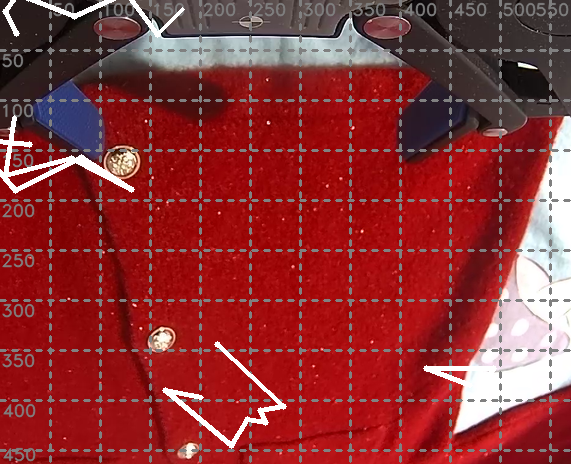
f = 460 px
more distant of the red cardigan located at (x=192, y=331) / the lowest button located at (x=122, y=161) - the red cardigan
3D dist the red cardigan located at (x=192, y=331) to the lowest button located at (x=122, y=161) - 11.1cm
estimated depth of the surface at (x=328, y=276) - 26.5cm
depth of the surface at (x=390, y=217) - 25.2cm
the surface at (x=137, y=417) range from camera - 29.8cm
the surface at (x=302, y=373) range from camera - 29.8cm
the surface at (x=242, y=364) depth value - 28.7cm
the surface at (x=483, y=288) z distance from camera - 27.8cm
